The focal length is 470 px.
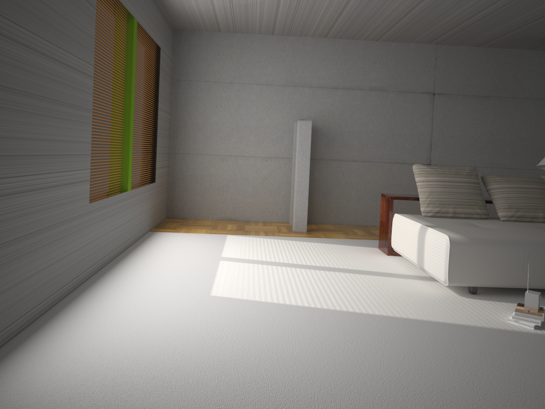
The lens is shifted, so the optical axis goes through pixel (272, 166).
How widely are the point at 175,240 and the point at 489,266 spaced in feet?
12.0

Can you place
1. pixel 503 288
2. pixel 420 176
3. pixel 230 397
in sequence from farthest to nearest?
pixel 420 176
pixel 503 288
pixel 230 397

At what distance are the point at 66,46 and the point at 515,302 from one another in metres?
4.11

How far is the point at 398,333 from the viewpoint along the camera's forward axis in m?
3.15

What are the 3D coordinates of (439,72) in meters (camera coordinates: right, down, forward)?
(2.86, -1.61, 8.04)

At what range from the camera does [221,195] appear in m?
7.94

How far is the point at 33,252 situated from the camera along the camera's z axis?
301cm

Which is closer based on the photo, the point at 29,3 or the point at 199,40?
the point at 29,3

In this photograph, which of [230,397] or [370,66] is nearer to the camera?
[230,397]

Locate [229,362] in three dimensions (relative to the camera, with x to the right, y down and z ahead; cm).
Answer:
(-24, 108, 261)

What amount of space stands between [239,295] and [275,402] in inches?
64.2

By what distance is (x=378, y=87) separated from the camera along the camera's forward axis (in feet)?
26.2

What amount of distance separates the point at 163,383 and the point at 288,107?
19.8 ft

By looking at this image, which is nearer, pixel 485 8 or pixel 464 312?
pixel 464 312

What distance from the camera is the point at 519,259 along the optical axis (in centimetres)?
409

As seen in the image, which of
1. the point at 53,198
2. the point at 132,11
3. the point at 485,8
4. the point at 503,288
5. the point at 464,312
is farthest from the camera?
the point at 485,8

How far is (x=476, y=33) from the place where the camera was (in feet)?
23.6

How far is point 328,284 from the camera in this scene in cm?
427

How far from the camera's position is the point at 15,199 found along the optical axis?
8.99ft

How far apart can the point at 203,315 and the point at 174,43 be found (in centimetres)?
557

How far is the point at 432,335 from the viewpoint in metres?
3.14

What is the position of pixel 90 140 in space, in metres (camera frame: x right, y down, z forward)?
(-1.54, -0.22, 3.98)

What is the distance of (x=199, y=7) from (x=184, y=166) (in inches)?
104
